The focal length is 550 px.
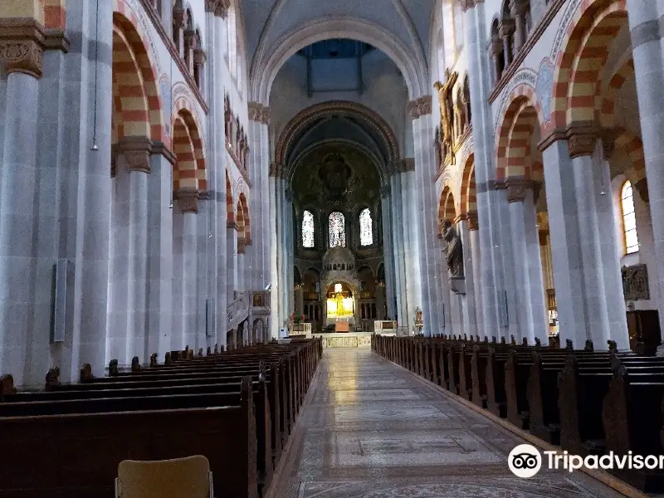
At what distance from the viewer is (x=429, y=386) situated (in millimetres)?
10955

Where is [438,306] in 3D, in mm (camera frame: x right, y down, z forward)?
(4508, 2441, 23313)

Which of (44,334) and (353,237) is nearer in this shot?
(44,334)

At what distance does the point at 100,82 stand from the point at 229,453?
241 inches

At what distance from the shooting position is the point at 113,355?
10.7 meters

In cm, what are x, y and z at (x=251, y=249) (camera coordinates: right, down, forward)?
(-360, 2, 2459)

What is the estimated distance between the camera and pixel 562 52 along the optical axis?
11.3m

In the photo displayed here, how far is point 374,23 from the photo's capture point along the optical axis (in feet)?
86.0

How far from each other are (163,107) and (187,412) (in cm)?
949

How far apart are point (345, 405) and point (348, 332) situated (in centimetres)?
2798

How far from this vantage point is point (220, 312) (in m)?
15.4

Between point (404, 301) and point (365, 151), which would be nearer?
point (404, 301)

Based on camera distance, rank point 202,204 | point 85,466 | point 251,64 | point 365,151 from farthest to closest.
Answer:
1. point 365,151
2. point 251,64
3. point 202,204
4. point 85,466

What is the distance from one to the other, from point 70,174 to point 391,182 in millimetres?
29973

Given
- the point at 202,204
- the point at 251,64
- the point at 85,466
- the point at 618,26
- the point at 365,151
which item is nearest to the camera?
the point at 85,466

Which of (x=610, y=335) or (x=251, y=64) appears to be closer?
(x=610, y=335)

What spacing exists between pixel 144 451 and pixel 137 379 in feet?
7.83

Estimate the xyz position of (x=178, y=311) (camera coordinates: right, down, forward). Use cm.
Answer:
(-378, 154, 1345)

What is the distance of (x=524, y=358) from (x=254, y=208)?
63.5 ft

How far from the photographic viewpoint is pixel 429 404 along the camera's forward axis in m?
8.48

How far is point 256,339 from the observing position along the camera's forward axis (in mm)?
22007

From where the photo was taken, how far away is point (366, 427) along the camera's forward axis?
22.1ft

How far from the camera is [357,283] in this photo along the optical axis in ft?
140
